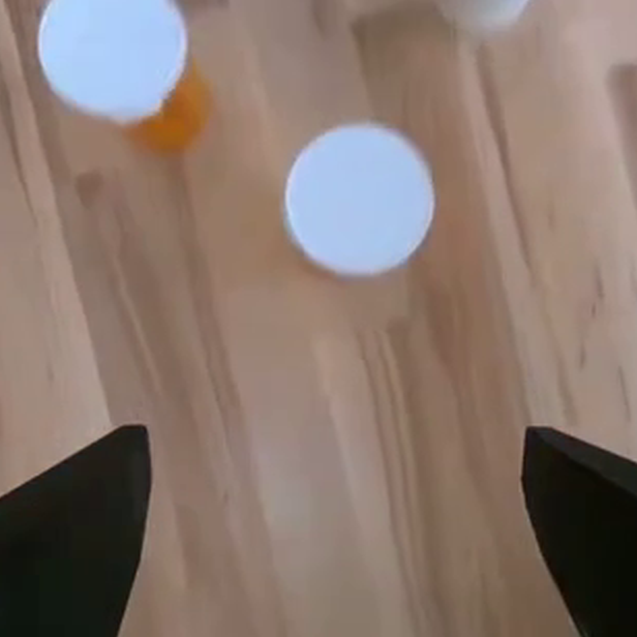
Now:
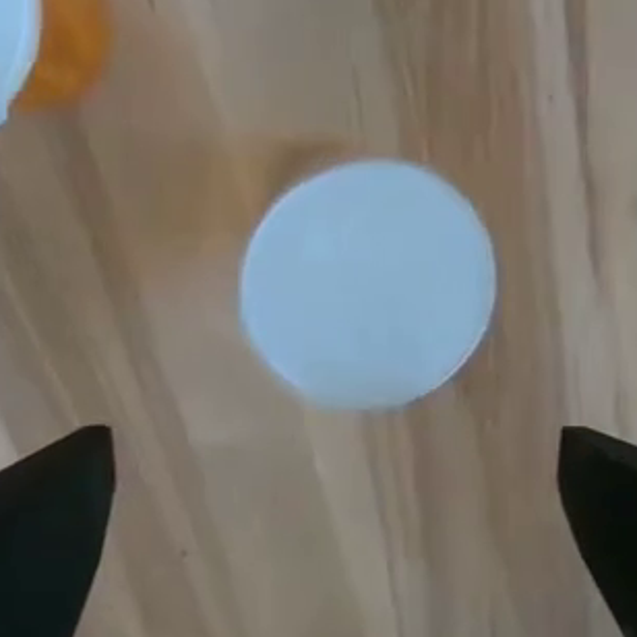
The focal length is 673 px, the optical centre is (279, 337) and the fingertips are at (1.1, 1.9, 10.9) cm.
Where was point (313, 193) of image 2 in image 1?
[326, 143]
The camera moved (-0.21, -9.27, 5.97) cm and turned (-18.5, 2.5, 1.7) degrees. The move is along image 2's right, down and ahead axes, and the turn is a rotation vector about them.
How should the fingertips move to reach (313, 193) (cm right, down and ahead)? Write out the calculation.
Match in image 1: (326, 143)
Lens distortion: small
With the camera's turn undone = (326, 143) rotated by (18.5, -2.5, -1.7) degrees = (291, -127)
Shift in y = -127 - 193 = -320 px
Pixels from centre = -127 - 337 = -464 px
Depth = (focal length * move down - pixels from centre * move ahead) / shift = (673 * (-9.27) - (-464) * 5.97) / (-320) = (-6238.71 - (-2770.08)) / (-320) = -3468.63 / (-320) = 10.8 cm
Right of the camera = (x - centre x) * depth / focal length = (313 - 279) * 10.8 / 673 = 0.5 cm
Down from the camera = (y - centre y) * depth / focal length = (193 - 337) * 10.8 / 673 = -2.3 cm
Offset = (right, down, depth) - fingertips = (0.5, -2.3, 10.8) - (1.1, 1.9, 10.9) = (-0.6, -4.2, -0.1) cm
Between the fingers? no
